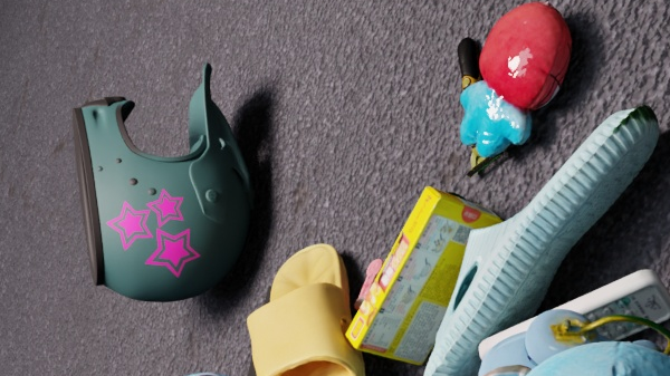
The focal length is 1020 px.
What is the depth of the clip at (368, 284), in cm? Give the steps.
Opposite edges: (378, 258), (356, 310)
True span across the line of sight ≈ 5.4 cm
Span in pixels = sqrt((378 - 356)^2 + (310 - 258)^2) = 56 px
Distance = focal length * true span / span in pixels = 1020 * 5.4 / 56 = 98.4 cm
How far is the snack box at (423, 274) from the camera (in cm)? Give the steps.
Opposite edges: (460, 197), (376, 355)
True span across the line of sight ≈ 15.4 cm
Span in pixels = sqrt((460 - 376)^2 + (355 - 197)^2) = 179 px
Distance = focal length * true span / span in pixels = 1020 * 15.4 / 179 = 87.8 cm
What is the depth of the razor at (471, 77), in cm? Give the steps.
Opposite edges: (472, 38), (484, 171)
True span across the line of sight ≈ 11.9 cm
Span in pixels = sqrt((484 - 472)^2 + (171 - 38)^2) = 134 px
Distance = focal length * true span / span in pixels = 1020 * 11.9 / 134 = 90.6 cm
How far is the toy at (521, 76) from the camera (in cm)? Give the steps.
Opposite edges: (545, 3), (471, 172)
True span across the line of sight ≈ 15.3 cm
Span in pixels = sqrt((545 - 471)^2 + (172 - 3)^2) = 184 px
Distance = focal length * true span / span in pixels = 1020 * 15.3 / 184 = 84.8 cm
